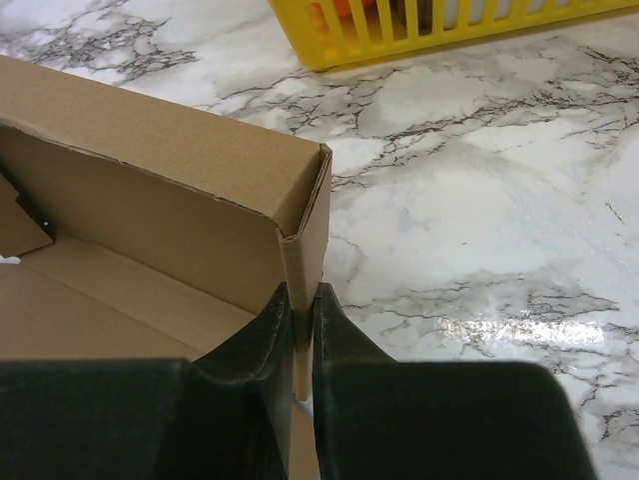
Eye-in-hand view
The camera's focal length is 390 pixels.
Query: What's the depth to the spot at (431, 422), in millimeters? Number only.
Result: 31
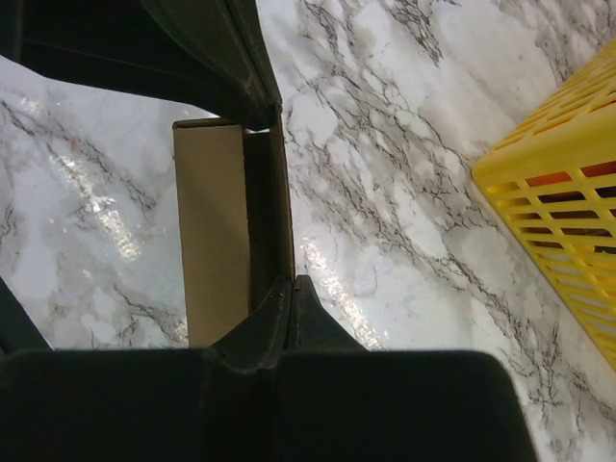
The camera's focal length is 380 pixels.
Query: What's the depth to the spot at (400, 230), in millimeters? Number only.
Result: 318
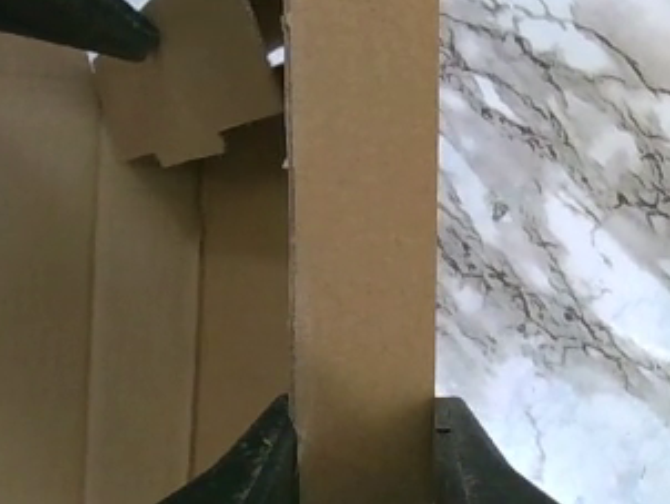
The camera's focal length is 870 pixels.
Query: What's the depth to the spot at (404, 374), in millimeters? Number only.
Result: 135
